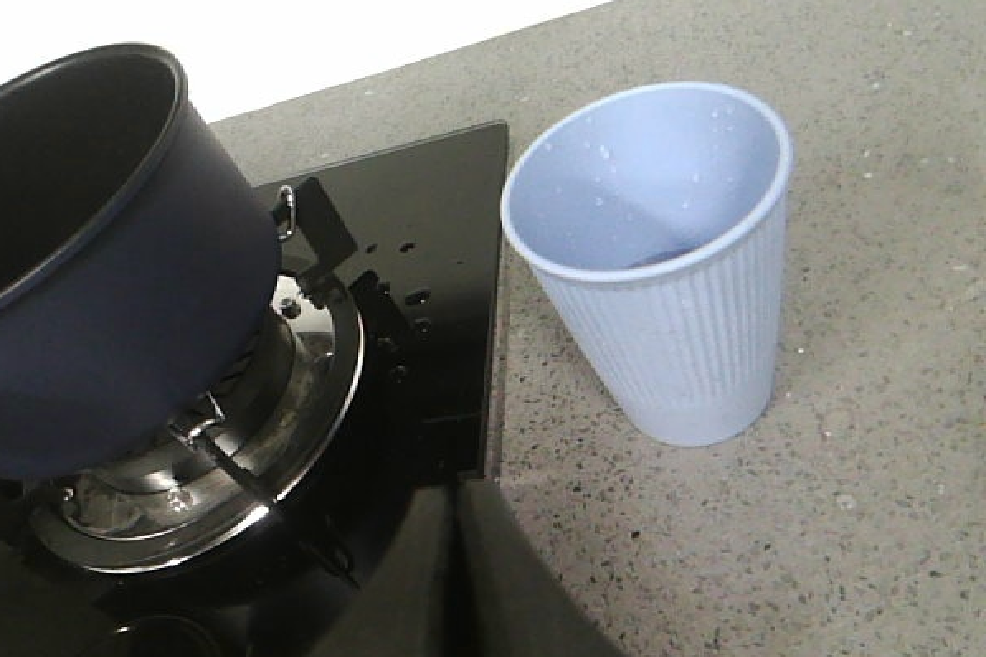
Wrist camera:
Input: To open up space between the gripper and the cup, which way should the gripper move sideways?
Output: left
Input: right or left: where does the cup have to go to get to the pot near x=106, y=253?
Output: left
Input: Would a 7 cm advance of the gripper leave its fingertips short of the spot where they're even with the pot near x=106, y=253?
Output: yep
